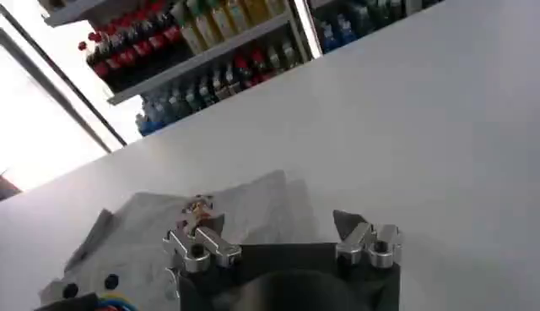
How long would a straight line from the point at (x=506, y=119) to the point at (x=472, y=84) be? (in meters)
approximately 0.068 m
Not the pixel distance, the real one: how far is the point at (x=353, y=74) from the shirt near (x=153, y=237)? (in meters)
approximately 0.352 m
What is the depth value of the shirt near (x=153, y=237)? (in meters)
approximately 0.327 m
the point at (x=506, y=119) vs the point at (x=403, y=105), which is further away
the point at (x=403, y=105)
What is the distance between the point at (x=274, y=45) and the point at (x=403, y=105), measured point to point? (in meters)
approximately 1.154 m
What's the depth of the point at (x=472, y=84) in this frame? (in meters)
approximately 0.304 m
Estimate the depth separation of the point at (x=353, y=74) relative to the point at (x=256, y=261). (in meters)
approximately 0.277 m
